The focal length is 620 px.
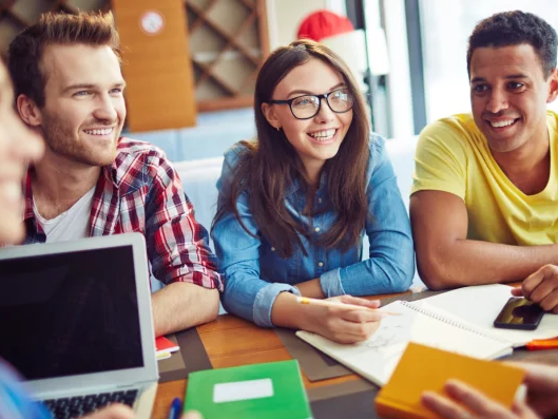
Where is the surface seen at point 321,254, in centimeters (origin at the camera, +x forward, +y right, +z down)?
(120, 8, 9)

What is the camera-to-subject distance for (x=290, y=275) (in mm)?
1219

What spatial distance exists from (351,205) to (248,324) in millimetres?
336

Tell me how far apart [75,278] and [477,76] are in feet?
2.82

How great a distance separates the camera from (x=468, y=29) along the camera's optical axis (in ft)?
7.34

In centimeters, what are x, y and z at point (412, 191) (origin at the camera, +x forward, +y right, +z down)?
(124, 27, -4)

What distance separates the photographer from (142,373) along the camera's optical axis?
76 centimetres

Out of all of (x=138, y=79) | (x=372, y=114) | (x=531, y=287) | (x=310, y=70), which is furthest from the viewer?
(x=138, y=79)

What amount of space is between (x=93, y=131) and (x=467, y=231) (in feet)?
2.51

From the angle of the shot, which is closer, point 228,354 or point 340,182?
point 228,354

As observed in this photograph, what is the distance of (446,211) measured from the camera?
3.82ft

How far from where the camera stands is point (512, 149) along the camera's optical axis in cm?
121

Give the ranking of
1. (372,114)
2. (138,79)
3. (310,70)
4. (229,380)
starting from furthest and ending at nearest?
1. (138,79)
2. (372,114)
3. (310,70)
4. (229,380)

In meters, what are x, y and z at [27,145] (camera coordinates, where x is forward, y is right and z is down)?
(0.50, -0.20, -0.05)

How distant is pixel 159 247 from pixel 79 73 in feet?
1.14

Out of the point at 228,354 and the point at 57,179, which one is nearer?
the point at 228,354

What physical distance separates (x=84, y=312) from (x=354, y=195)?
23.0 inches

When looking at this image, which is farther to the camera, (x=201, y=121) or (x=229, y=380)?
(x=201, y=121)

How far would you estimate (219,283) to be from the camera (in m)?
1.07

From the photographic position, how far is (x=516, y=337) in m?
0.79

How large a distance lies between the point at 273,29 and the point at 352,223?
2.94m

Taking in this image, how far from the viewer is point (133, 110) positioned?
3629 mm

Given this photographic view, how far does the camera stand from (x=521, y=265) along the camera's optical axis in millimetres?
1048
